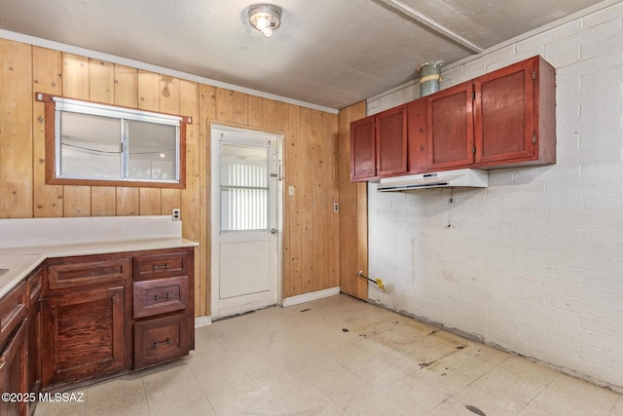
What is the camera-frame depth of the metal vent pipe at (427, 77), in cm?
284.2
